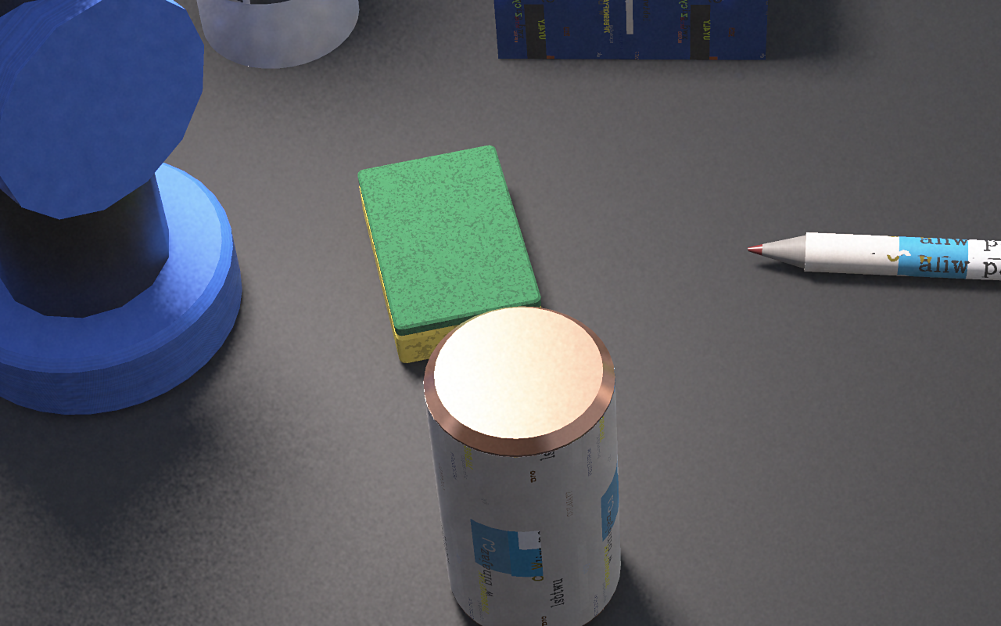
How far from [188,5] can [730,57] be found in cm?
26.5

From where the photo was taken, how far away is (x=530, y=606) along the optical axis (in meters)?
0.82

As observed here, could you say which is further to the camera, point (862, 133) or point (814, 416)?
point (862, 133)

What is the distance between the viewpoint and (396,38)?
1066mm

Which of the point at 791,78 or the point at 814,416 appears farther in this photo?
the point at 791,78

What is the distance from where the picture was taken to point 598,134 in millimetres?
1016

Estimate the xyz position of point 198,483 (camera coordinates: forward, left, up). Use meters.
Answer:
(0.900, 0.121, -0.068)

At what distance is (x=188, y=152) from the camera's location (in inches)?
40.31

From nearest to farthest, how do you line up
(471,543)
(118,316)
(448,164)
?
1. (471,543)
2. (118,316)
3. (448,164)

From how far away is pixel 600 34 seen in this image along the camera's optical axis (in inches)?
40.78

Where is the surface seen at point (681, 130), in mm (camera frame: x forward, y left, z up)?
(1015, -82, 82)

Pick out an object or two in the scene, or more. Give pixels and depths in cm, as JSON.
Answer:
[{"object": "sponge", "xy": [444, 245], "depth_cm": 94.4}]

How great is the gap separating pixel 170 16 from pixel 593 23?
0.27 m

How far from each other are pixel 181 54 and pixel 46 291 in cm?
12.7

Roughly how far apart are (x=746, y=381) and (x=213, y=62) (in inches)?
12.31

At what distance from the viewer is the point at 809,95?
102.5 cm

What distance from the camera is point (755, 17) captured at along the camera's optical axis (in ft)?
3.35

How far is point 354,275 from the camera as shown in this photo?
38.14 inches
